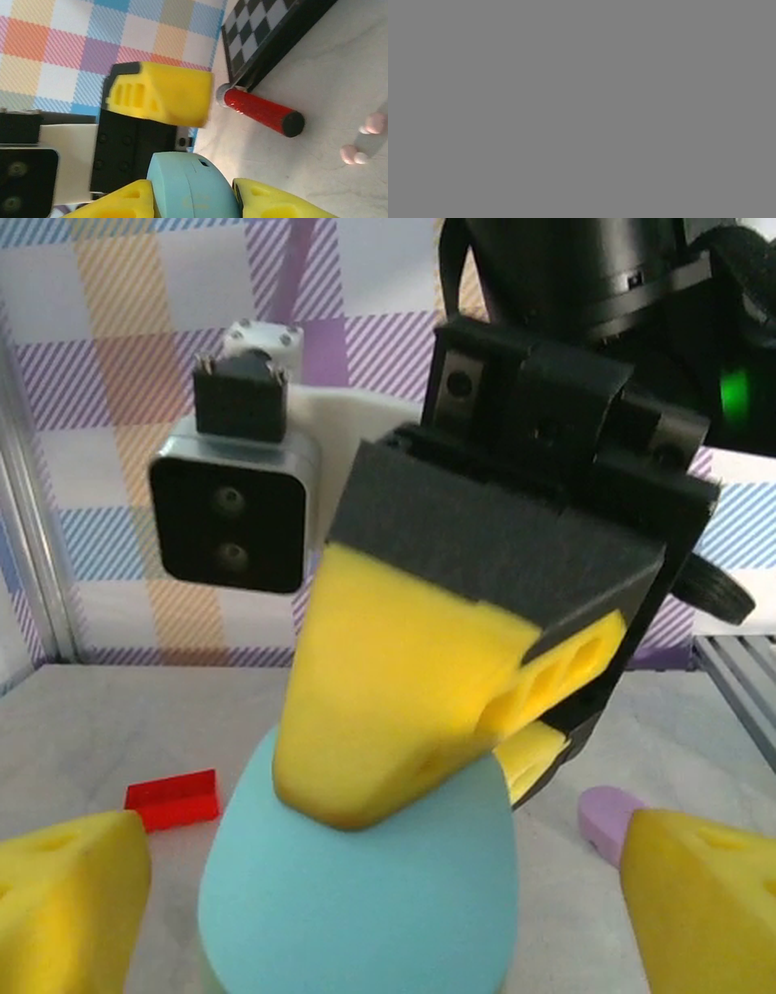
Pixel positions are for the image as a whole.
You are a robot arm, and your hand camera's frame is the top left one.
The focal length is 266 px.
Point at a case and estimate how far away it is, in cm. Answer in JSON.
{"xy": [194, 201], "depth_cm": 7.2}
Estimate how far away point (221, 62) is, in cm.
67.9
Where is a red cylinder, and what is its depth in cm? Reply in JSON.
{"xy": [261, 110], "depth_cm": 41.3}
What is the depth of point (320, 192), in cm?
32.4
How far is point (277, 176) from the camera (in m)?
0.401
